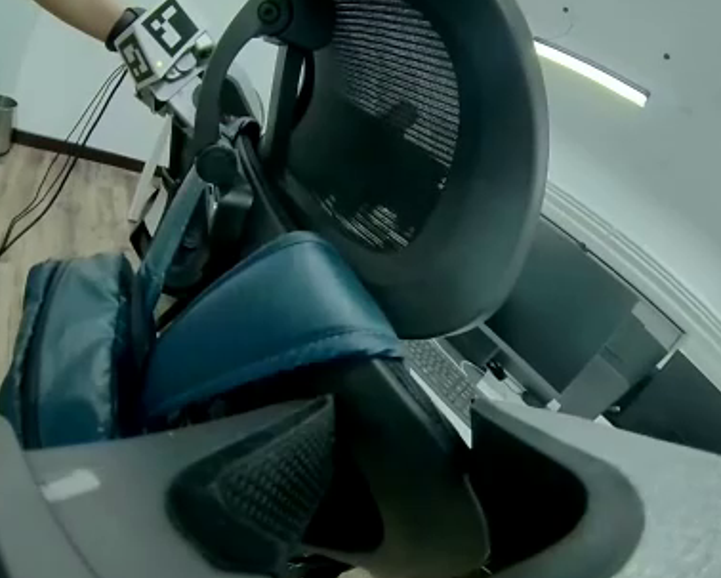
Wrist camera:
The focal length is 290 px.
Work out how much farther the surface at (599, 142) lies from the camera than the surface at (571, 271) does. 174 cm
Work out how much farther the surface at (636, 216) lies from the camera than the surface at (544, 23) does. 38 cm
Work out how much farther the surface at (578, 199) lies from the camera than the surface at (620, 90) does. 113 cm
How far away from the viewer does the surface at (655, 252) sit? 214 cm
In three-dimensional space, how far apart are the surface at (571, 271) and the surface at (655, 252)? 306 cm
I need the actual distance from the surface at (544, 23) to the surface at (636, 216), not the on-screen one. 230 cm
